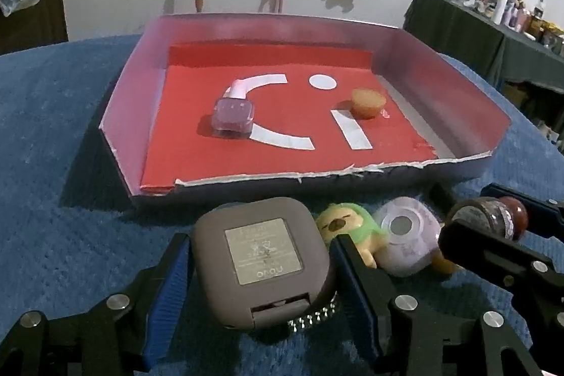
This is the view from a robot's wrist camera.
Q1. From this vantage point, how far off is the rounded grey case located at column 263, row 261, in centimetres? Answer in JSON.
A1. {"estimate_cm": 10.4}

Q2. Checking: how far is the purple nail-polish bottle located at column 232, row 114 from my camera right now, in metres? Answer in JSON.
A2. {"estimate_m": 0.257}

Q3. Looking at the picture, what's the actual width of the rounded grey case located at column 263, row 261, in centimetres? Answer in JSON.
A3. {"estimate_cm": 4.7}

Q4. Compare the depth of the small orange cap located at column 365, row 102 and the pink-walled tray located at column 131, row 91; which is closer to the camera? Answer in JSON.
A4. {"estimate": "pink-walled tray"}

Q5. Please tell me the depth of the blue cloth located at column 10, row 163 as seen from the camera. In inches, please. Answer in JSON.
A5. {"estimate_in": 8.4}

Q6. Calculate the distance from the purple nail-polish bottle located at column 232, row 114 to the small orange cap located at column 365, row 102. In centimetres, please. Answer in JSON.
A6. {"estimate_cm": 13.8}

